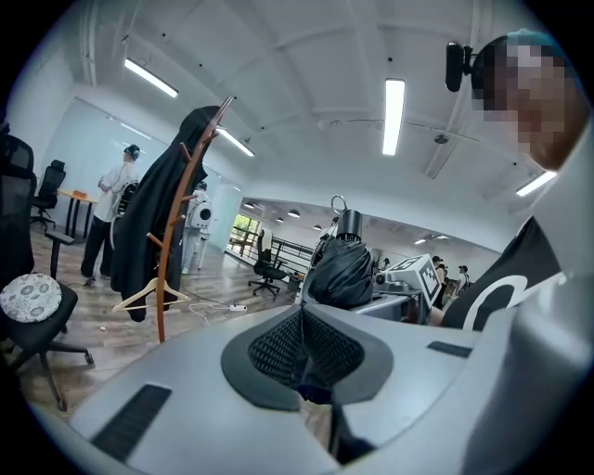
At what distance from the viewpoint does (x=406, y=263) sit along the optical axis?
0.697 ft

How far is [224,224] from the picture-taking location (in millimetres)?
4472

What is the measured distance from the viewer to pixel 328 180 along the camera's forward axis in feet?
11.693

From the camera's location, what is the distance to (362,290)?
15.8 cm

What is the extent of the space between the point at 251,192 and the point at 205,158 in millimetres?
1844

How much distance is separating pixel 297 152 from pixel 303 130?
91.3 centimetres

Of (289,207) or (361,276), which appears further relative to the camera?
(289,207)

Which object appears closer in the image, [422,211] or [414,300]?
[414,300]

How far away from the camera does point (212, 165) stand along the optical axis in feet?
11.582

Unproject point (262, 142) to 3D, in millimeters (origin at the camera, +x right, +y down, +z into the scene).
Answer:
(-1053, -2757, 3548)

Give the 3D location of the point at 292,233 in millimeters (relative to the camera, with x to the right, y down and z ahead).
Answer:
(-201, -133, 4976)

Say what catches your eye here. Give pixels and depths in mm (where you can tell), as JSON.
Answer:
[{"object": "coat rack", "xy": [168, 233], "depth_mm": 485}, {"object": "dark coat", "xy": [153, 222]}]

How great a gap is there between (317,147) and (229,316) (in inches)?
162.53

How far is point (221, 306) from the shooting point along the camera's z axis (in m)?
1.640

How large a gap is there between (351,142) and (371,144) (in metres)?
0.483

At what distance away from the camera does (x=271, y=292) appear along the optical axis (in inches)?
104.95

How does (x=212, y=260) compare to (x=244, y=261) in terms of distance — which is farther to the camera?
(x=244, y=261)

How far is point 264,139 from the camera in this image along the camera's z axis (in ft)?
11.361
